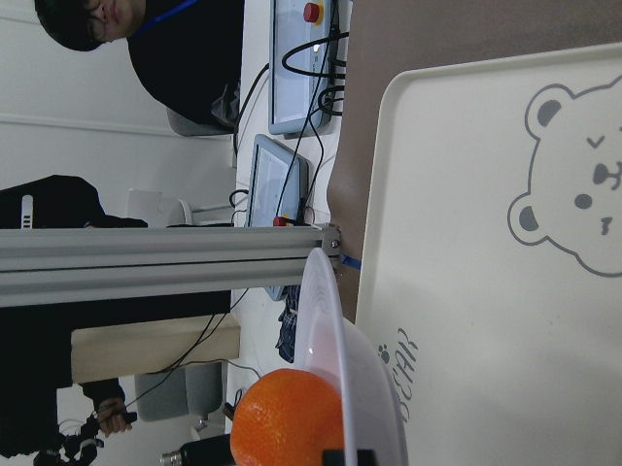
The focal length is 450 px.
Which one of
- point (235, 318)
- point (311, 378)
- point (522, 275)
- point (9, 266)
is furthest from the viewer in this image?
point (235, 318)

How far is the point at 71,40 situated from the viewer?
1203 mm

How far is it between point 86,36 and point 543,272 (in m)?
1.31

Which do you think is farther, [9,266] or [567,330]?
[9,266]

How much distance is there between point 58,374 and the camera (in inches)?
40.20

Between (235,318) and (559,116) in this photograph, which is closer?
(559,116)

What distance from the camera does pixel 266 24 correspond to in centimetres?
96.9

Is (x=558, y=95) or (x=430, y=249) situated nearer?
(x=558, y=95)

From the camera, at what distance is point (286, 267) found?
49.4 centimetres

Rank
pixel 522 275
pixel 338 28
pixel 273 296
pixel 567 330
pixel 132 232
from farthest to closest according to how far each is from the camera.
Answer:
pixel 273 296, pixel 338 28, pixel 132 232, pixel 522 275, pixel 567 330

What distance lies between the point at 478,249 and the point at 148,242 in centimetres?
29.1

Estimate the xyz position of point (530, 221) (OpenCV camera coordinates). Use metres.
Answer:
(0.146, -0.007, 0.302)

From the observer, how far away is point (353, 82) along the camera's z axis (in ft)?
1.61

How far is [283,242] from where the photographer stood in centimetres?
49.1

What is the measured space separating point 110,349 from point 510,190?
3.297 ft

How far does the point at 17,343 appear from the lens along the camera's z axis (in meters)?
0.98

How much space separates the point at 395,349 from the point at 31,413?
0.96 metres

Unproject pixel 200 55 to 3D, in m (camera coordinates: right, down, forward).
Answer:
(-0.318, -0.502, 1.281)

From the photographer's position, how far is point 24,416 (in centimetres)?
99.5

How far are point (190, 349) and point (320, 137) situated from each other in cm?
66.9

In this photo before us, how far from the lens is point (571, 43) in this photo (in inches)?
10.89

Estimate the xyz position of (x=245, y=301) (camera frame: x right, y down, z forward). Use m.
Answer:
(-0.170, 0.178, 1.144)

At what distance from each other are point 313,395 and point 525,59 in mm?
250
